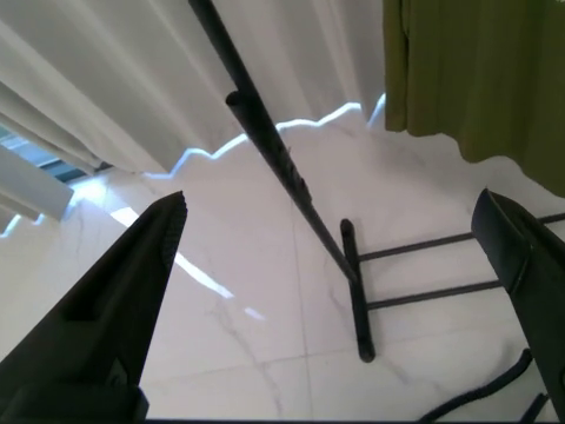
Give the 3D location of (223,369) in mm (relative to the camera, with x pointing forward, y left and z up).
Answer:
(1098, 169, -451)

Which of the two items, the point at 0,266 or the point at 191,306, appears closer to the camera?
the point at 191,306

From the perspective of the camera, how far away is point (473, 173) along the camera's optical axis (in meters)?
1.117

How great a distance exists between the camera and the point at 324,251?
116.8 cm

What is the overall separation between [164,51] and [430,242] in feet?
3.113

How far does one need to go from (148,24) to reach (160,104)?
0.293 metres

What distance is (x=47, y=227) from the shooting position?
1642mm

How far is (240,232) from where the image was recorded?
131.2 centimetres

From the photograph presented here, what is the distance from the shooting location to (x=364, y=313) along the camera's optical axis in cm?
101.0

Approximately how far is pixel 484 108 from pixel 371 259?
627 millimetres

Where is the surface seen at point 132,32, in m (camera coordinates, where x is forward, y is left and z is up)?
(1.069, 0.414, 0.497)

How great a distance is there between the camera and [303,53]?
1.167 meters

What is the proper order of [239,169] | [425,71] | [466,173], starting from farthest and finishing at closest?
[239,169] > [466,173] > [425,71]

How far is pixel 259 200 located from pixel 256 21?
567 millimetres

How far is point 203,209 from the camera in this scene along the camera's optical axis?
1416 millimetres

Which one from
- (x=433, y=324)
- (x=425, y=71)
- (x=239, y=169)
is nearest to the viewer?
(x=425, y=71)

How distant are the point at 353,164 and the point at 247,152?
423 millimetres

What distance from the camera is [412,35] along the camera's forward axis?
510 millimetres

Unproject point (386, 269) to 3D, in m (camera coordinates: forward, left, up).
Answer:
(1.072, -0.298, -0.163)

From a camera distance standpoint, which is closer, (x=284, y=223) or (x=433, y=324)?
(x=433, y=324)

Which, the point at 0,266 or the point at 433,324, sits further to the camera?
the point at 0,266

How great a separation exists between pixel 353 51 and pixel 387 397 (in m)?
0.955

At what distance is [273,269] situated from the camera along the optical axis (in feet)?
3.940
